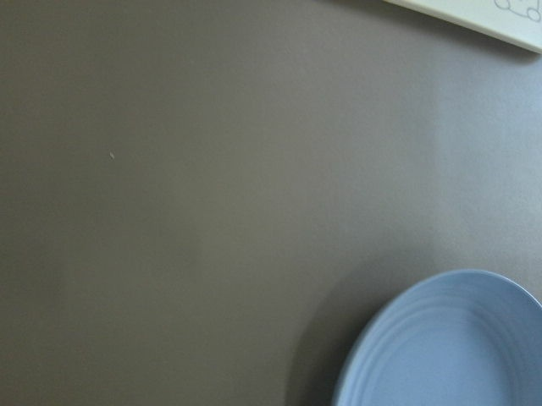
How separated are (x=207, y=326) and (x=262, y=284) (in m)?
0.043

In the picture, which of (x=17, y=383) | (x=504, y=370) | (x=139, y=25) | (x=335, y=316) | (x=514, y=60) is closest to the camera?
(x=17, y=383)

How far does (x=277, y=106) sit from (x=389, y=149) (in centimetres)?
9.5

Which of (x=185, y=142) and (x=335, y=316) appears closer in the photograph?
(x=185, y=142)

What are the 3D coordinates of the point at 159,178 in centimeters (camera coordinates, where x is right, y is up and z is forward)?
(-6.7, 1.6, 23.8)

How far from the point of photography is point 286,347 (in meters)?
0.257

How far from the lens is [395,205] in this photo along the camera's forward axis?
298 mm

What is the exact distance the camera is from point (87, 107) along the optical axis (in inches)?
8.92

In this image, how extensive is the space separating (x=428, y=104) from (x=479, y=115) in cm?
5.7

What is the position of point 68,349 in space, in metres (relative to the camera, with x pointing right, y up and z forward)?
(-0.110, -0.078, 0.212)

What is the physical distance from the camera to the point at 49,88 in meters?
0.221

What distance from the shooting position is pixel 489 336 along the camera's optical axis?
1.031 ft

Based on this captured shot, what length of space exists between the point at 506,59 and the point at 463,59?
0.177 feet

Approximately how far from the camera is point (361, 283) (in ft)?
0.922

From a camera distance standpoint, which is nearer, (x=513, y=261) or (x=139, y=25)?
(x=139, y=25)

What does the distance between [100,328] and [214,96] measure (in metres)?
0.155

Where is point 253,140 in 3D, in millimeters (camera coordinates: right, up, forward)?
(-12, 43, 262)

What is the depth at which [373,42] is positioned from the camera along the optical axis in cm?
30.3

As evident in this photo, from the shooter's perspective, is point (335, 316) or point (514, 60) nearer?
point (335, 316)

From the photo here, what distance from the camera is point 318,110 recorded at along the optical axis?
0.281 metres

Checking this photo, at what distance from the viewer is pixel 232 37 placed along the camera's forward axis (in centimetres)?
26.3

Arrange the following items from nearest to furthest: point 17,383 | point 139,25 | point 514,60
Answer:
point 17,383 < point 139,25 < point 514,60

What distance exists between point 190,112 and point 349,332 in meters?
0.183
